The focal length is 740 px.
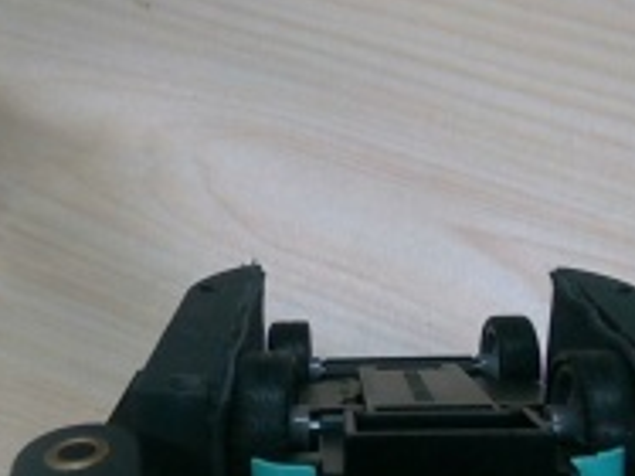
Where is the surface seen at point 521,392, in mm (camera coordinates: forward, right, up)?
(91, 26, -19)

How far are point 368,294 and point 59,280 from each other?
2.83 inches

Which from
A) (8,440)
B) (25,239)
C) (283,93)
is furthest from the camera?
(283,93)

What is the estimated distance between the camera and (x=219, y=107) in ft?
0.66

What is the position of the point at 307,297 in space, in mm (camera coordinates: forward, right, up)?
(172, -2, -14)

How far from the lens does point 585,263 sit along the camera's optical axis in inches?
7.05

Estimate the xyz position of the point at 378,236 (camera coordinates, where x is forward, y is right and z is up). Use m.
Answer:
(0.181, 0.015, 0.000)

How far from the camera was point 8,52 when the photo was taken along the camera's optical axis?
0.21 meters

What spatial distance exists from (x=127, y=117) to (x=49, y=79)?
2.6cm

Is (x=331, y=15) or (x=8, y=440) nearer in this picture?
(x=8, y=440)

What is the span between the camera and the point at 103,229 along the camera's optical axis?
0.18 metres

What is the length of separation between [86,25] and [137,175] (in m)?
0.06

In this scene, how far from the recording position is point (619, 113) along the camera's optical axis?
204 mm

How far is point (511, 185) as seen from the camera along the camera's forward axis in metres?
0.19

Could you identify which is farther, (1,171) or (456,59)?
(456,59)

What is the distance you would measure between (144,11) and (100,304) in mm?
93

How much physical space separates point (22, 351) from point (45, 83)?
0.256 feet

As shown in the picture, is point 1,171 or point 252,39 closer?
point 1,171

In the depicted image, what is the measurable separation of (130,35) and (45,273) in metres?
0.08

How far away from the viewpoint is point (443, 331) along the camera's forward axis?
0.17 metres

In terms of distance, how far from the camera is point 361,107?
0.663ft

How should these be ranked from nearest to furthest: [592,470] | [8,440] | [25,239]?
1. [592,470]
2. [8,440]
3. [25,239]

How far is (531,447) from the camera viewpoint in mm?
67
